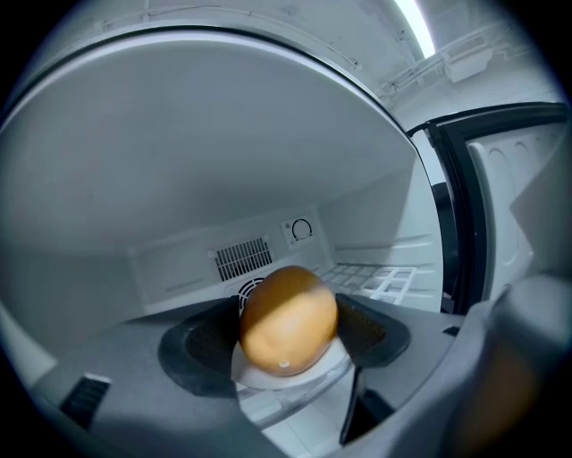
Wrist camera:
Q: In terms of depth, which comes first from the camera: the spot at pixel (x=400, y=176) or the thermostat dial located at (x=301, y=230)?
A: The spot at pixel (x=400, y=176) is nearer.
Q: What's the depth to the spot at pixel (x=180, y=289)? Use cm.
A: 15.7 cm from the camera.
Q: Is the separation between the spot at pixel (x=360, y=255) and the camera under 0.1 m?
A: No.
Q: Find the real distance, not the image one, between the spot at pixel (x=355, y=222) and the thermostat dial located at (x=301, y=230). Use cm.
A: Somewhere around 10.3 cm.
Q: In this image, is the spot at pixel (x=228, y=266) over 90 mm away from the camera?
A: Yes.
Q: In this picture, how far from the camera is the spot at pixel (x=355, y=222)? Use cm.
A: The depth is 22.0 cm.
